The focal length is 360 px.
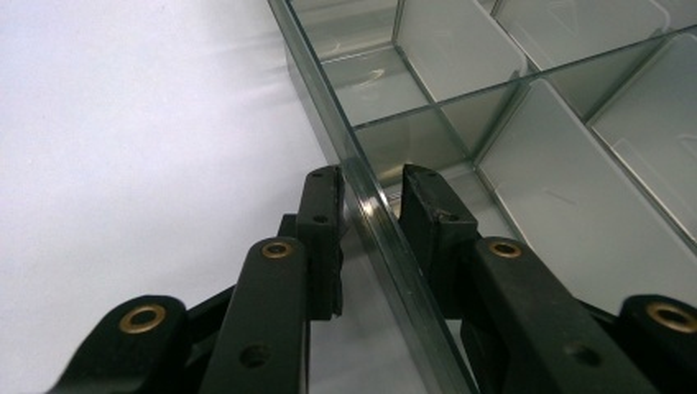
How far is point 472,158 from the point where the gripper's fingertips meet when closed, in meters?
0.037

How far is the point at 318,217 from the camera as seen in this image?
7.3cm

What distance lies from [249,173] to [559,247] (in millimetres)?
95

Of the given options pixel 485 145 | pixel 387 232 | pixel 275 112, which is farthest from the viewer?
pixel 275 112

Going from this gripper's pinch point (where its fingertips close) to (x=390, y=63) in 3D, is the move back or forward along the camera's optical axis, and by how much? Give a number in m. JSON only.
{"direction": "forward", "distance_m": 0.032}

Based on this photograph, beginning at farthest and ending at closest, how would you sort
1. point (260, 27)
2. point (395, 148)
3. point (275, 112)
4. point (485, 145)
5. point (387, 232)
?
1. point (260, 27)
2. point (275, 112)
3. point (485, 145)
4. point (395, 148)
5. point (387, 232)

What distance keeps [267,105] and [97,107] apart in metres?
0.062

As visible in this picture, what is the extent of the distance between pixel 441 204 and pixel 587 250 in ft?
0.125

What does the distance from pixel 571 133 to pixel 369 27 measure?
9.5 cm

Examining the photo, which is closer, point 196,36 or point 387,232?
point 387,232

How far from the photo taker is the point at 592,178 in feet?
0.262

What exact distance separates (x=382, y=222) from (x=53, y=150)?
12.2 centimetres

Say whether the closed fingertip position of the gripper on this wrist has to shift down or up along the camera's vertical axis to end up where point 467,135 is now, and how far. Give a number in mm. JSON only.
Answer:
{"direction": "up", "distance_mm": 24}

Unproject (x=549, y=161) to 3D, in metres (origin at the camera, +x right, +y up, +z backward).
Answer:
(0.052, 0.009, -0.090)

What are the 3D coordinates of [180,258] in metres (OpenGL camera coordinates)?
(-0.050, -0.019, -0.106)

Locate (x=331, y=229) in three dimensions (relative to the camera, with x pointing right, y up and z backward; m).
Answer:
(-0.003, -0.006, -0.070)

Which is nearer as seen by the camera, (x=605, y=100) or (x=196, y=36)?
(x=605, y=100)

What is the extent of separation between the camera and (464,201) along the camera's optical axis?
11.6 cm

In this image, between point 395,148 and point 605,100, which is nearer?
point 395,148

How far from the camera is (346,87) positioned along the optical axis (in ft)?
0.452

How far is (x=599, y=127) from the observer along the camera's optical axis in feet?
0.413

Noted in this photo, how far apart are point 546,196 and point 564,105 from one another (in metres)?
0.025

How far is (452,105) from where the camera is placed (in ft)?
0.277

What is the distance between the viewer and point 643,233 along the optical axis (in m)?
0.071

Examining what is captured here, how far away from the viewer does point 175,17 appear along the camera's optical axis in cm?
15.4

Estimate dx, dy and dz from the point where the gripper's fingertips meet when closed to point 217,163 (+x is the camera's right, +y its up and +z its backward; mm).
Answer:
(-55, 18, -9)

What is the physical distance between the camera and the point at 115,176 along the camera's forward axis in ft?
0.384
